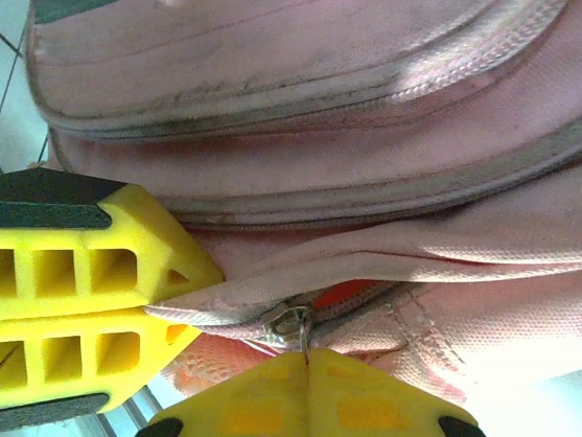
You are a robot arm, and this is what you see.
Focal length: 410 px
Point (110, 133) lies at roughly 14.4 cm from the camera.
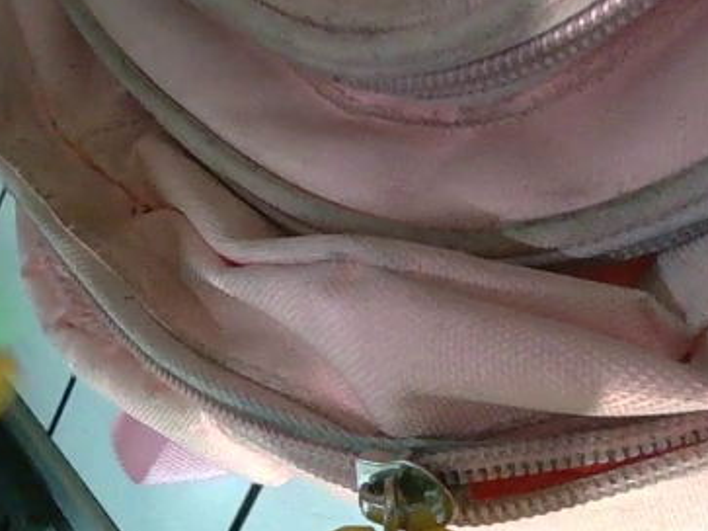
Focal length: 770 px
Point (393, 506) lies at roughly 8.6 cm from the camera.
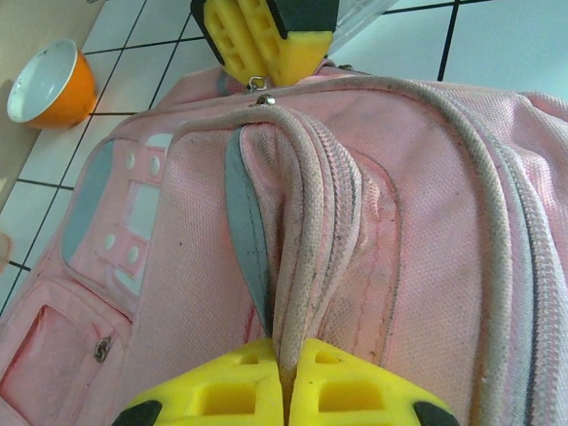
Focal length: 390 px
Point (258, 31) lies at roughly 20.3 cm from the camera.
